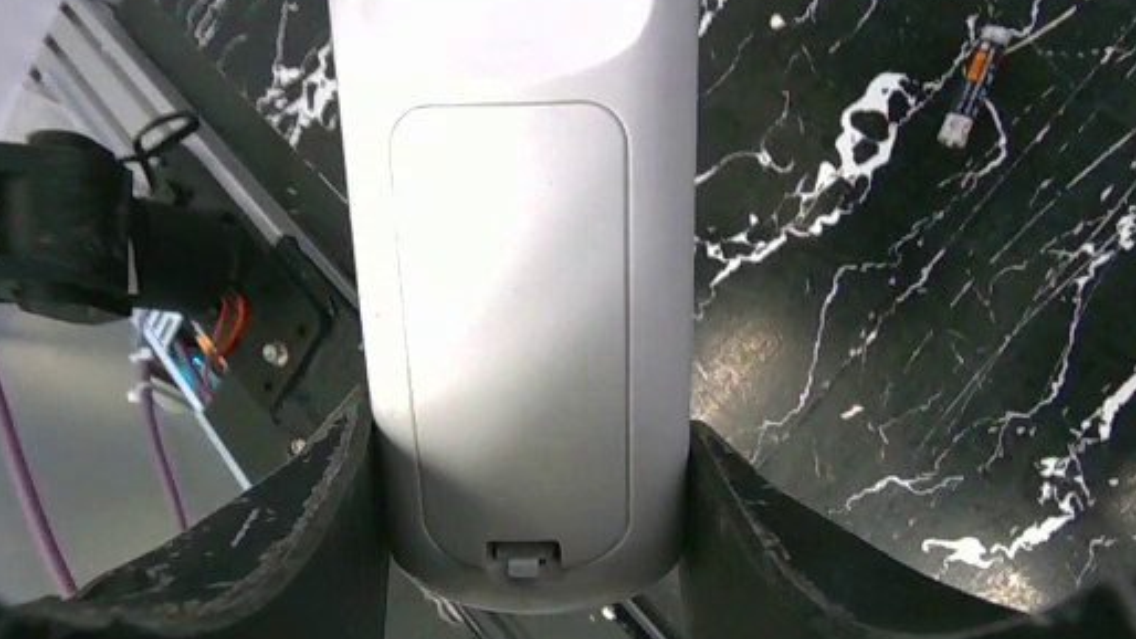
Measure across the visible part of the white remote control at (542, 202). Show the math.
Actual span ≈ 4.2 cm
Edges: (350, 202), (692, 202)
Span in the image = 692 − 350 = 342 px
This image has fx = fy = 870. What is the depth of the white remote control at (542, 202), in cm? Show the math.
Depth = focal length × actual span / span in the image = 870 × 4.2 / 342 = 10.7 cm
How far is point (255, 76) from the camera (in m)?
0.537
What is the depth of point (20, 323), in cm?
65.3
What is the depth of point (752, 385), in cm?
35.2
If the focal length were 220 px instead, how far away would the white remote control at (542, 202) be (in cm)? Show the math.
Depth = focal length × actual span / span in the image = 220 × 4.2 / 342 = 2.7 cm
